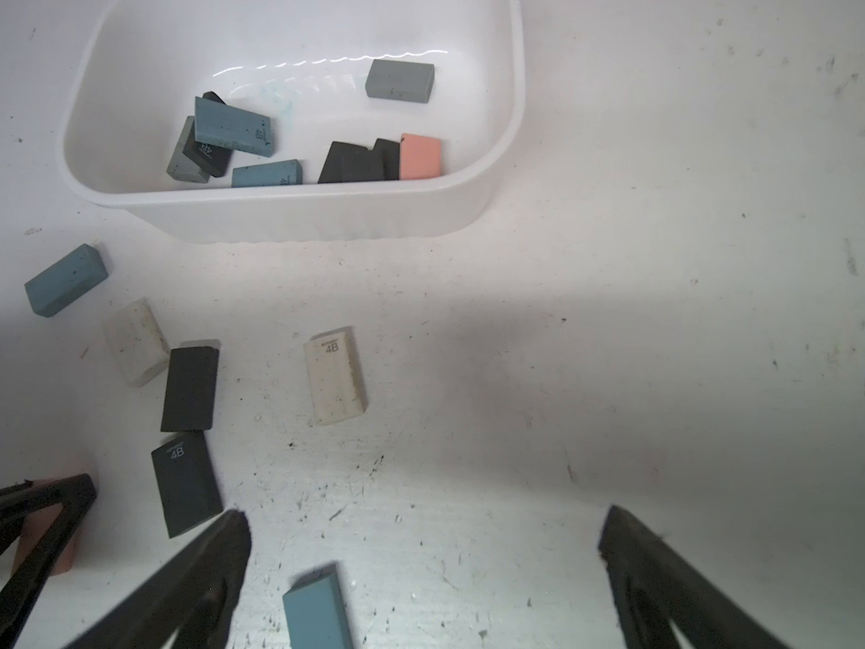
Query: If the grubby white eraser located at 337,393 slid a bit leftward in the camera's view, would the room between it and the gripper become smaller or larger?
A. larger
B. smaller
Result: A
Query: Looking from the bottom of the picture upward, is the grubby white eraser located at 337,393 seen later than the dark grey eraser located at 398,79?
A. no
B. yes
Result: A
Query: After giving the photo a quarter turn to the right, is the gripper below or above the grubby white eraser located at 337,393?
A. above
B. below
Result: B
